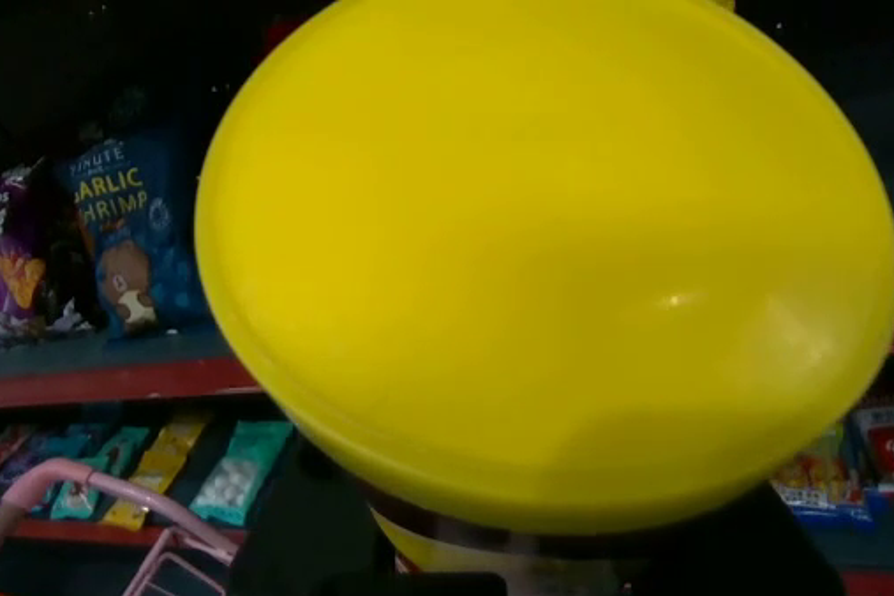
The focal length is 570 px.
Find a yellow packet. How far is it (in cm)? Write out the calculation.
Location: (182, 431)
Edges: (169, 450), (196, 409)
Apparent span = √((196 - 169)² + (450 - 409)²) = 49 px
Actual span ≈ 9.1 cm
Depth = focal length × actual span / apparent span = 570 × 9.1 / 49 = 105.9 cm
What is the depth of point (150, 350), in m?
0.66
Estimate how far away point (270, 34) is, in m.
0.65
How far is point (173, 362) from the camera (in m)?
0.62
